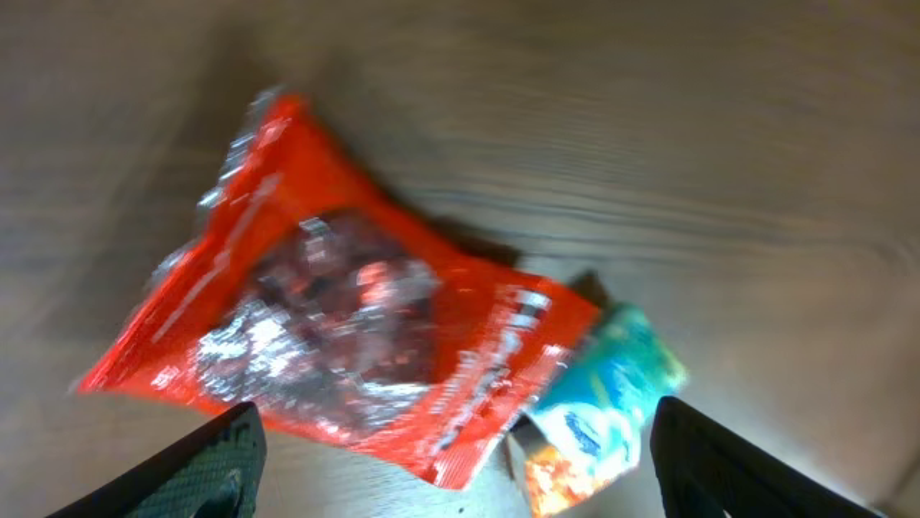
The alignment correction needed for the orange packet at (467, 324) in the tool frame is 0.3 centimeters to the right and 3.1 centimeters down.
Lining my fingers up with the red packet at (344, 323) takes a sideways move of 3.9 centimeters to the left.
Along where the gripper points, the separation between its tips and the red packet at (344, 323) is 6.2 centimeters.
